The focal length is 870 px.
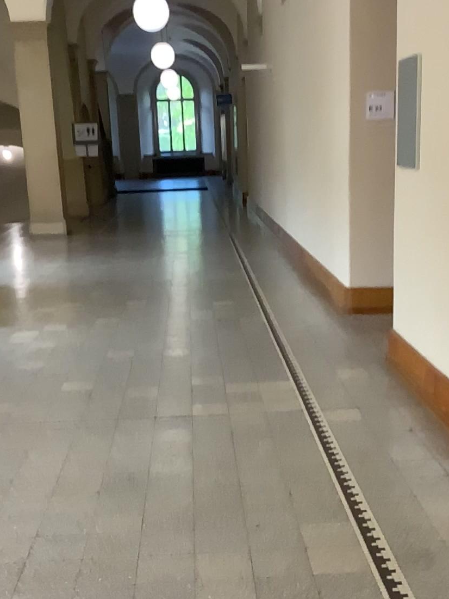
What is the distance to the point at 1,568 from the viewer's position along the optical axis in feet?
9.81

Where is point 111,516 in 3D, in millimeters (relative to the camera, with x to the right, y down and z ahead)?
(-452, 862, 3417)

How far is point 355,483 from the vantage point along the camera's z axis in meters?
3.65

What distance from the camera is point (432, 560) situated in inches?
116

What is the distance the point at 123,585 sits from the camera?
2.86 meters

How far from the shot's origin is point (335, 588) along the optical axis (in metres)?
2.79

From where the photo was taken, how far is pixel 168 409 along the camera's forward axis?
4733 mm

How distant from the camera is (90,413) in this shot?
4.70m

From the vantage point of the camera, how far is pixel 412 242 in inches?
198

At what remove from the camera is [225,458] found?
4.00 m
